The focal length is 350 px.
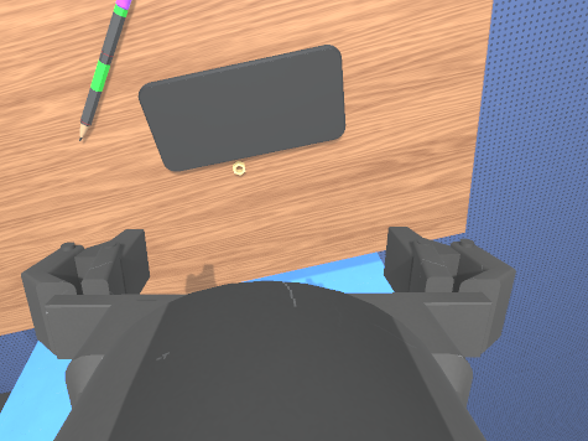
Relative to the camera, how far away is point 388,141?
29.5 centimetres

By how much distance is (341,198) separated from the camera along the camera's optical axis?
32.2cm

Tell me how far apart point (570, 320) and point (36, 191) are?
2.642 metres

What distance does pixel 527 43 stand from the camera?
1.159 meters

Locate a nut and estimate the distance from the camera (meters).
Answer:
[239, 171], 0.286 meters

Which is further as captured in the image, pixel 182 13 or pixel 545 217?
pixel 545 217

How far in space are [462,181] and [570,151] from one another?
4.794ft

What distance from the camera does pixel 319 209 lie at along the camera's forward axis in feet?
1.071

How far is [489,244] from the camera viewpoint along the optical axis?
1696 millimetres

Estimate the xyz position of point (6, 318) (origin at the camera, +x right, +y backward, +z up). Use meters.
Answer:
(-0.305, -0.349, -0.104)

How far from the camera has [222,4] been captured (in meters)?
0.214

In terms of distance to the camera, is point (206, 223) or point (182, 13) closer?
point (182, 13)

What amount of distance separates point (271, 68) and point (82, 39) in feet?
0.421

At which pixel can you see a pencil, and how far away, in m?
[105,57], 0.214 m

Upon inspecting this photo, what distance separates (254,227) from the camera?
1.072ft

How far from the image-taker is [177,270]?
1.130 ft

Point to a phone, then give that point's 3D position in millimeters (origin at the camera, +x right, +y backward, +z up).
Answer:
(246,108), at (-35, -250, 83)

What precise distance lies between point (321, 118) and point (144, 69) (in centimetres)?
13.3

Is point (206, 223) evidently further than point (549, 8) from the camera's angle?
No

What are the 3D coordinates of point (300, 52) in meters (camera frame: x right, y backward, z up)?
(0.004, -0.234, 0.116)
